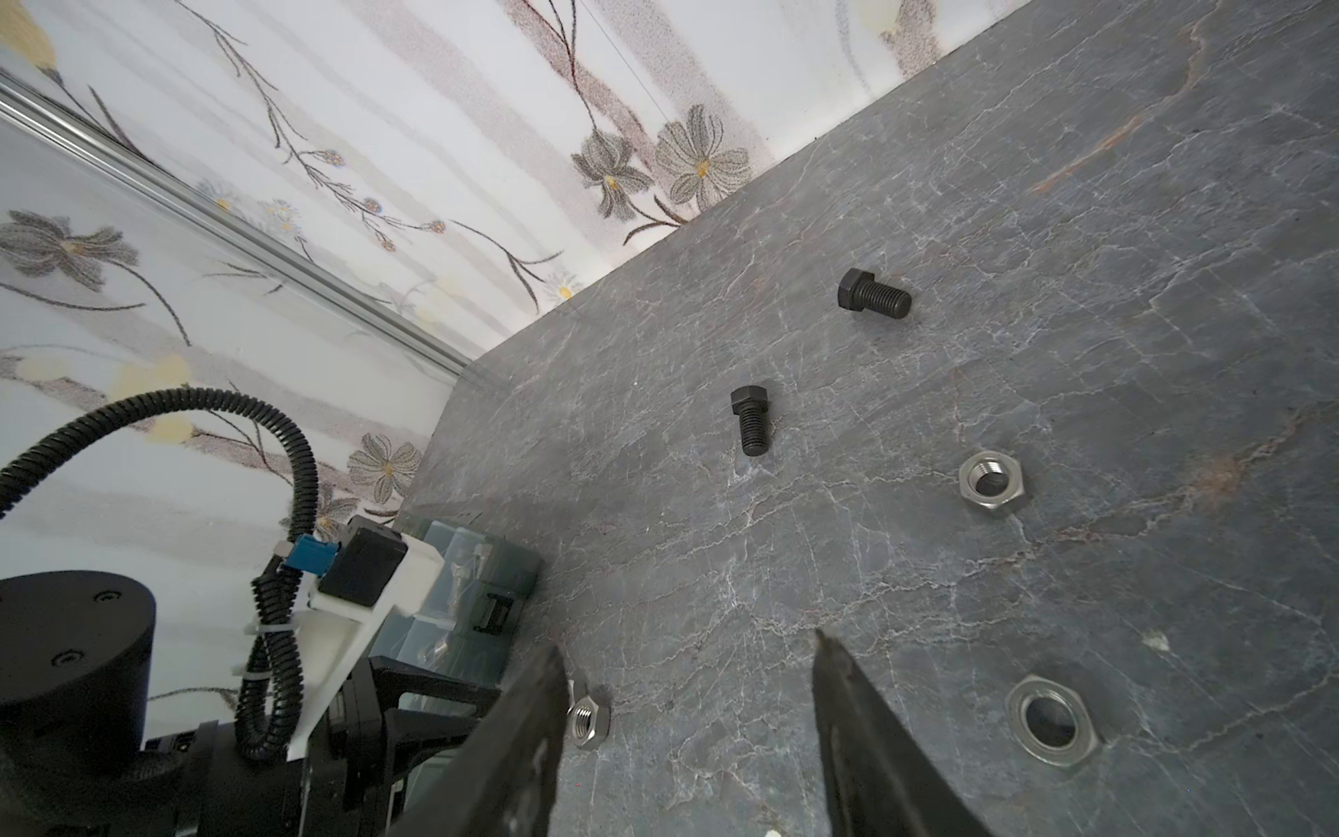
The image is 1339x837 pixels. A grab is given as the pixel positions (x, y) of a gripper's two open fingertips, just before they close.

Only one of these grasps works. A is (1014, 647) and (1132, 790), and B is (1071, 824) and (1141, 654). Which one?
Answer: A

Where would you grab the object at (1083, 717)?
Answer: [[971, 626], [1185, 827]]

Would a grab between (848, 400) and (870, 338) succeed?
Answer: No

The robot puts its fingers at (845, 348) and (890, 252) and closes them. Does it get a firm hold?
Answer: Yes

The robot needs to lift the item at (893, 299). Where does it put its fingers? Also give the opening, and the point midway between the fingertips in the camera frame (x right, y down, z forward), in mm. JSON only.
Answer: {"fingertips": [[857, 333], [899, 267]], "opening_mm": 47, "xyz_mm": [119, -59, 294]}

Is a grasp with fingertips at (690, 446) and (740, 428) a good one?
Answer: No

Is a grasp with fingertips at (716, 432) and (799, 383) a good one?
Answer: Yes

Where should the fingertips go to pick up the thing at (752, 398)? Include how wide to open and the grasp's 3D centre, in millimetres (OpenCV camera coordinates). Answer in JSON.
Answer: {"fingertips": [[729, 437], [786, 414]], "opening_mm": 44, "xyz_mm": [46, 15, 312]}

